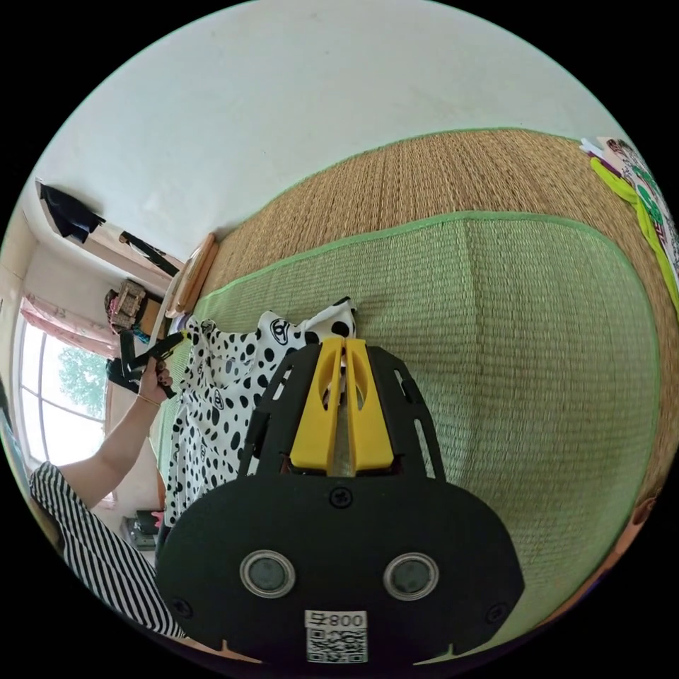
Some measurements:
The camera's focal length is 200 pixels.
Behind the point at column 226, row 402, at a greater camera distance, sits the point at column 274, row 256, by 6 cm.
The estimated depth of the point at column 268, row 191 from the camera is 49 cm.
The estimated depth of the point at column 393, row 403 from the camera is 8 cm.
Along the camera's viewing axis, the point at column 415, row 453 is 6 cm out.
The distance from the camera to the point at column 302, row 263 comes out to 31 cm.
